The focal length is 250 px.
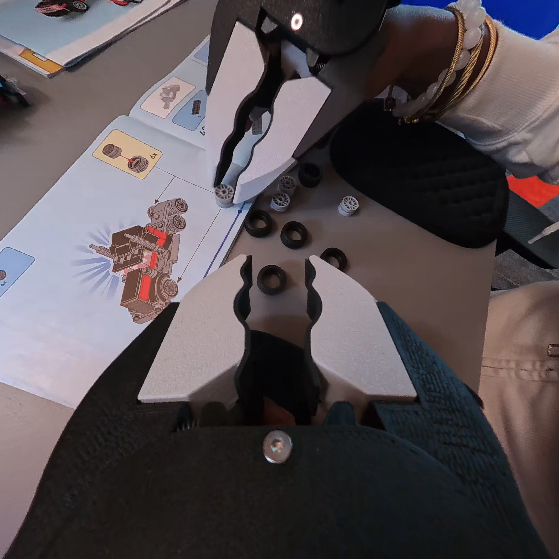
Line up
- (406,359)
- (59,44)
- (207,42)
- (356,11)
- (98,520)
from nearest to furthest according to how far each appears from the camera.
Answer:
(98,520), (406,359), (356,11), (59,44), (207,42)

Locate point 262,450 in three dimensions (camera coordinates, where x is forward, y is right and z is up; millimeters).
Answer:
(49, -3, -34)

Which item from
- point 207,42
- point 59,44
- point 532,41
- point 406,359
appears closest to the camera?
point 406,359

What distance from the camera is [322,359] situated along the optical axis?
0.235 feet

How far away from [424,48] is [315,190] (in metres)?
0.111

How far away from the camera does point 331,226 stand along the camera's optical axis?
0.209 metres

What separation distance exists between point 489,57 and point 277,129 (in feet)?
0.518

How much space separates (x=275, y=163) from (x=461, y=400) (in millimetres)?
149

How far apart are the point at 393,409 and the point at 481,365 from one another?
0.195 meters

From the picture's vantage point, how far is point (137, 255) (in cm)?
16.8

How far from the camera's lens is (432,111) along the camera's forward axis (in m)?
0.192

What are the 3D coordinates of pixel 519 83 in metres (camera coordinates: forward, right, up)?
(0.184, 0.180, 0.147)

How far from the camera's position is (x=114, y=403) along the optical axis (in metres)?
0.061

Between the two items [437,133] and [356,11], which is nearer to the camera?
[356,11]

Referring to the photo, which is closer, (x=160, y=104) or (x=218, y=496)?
(x=218, y=496)

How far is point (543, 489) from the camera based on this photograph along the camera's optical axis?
0.143 meters

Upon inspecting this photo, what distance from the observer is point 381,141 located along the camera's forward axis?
0.231 metres

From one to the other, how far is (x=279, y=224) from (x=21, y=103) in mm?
218

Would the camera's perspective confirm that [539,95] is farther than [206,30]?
No

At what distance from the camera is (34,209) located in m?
0.164

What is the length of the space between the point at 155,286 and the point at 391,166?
22.1 cm

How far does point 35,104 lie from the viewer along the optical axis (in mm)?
192

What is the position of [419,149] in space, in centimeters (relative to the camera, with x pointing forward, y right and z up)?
(23.8, 13.6, 12.7)
